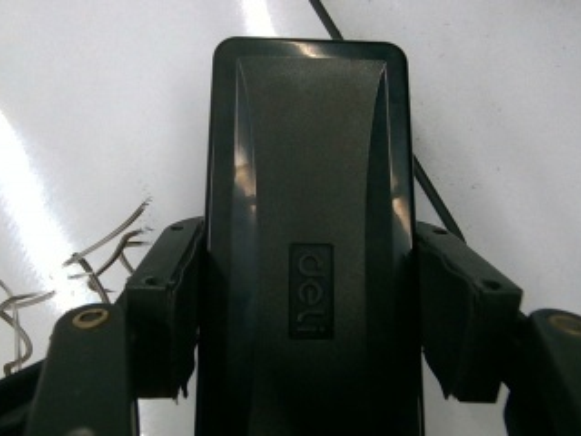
Estimate the camera's range to the spot at x=382, y=336. (in meters)
around 0.08 m
Find the distance between the spot at x=491, y=186 and the spot at x=458, y=260. (in meters)
around 0.07 m
How far into the scene is the black board eraser at x=305, y=209, counting from the camera, in meters?
around 0.08 m
I'd like to know the distance between the spot at x=19, y=122 and the black board eraser at x=305, y=209. (in meters)
around 0.10 m
